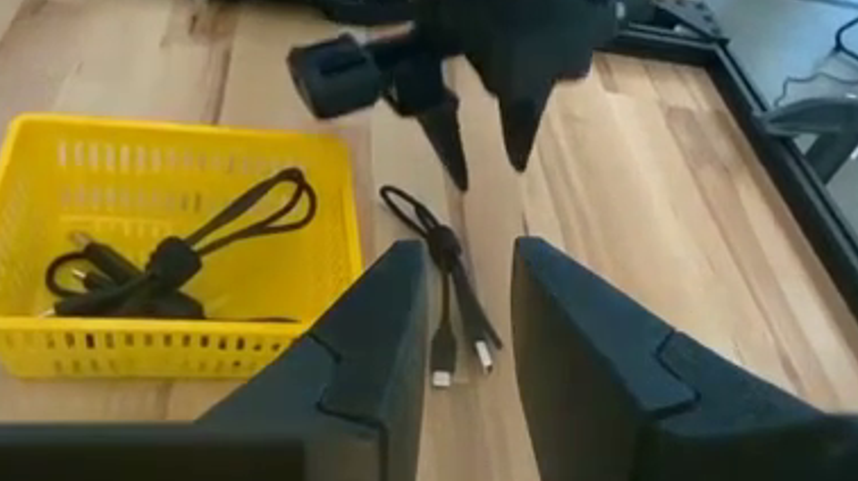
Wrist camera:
Input: How should I move, left or right, to get my gripper in line with the yellow basket at (125, 182)?
Output: left
Input: What's the forward offset of the yellow basket at (125, 182) from the fingertips along the tool axis?
Output: 23.2 cm
